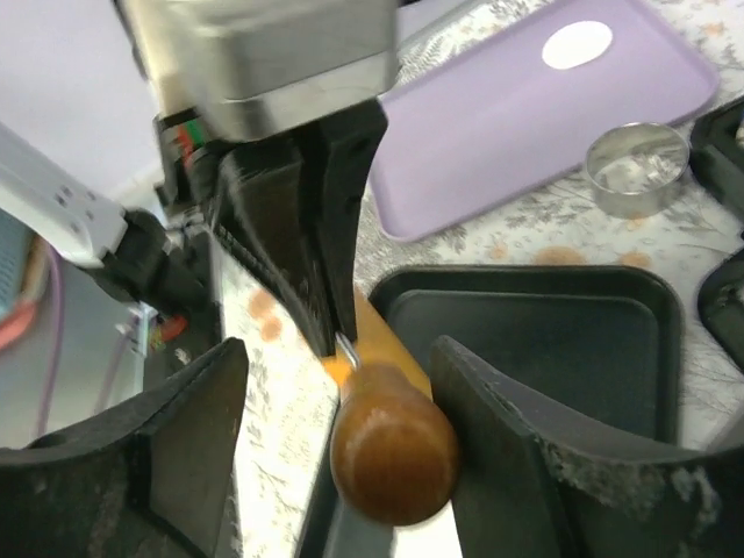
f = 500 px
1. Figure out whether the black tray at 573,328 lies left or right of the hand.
Right.
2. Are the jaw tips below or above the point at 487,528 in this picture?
Above.
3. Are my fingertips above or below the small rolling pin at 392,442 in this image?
Above.
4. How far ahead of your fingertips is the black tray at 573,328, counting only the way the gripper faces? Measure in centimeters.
13.5 cm.
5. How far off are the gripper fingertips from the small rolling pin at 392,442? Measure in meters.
0.052 m.
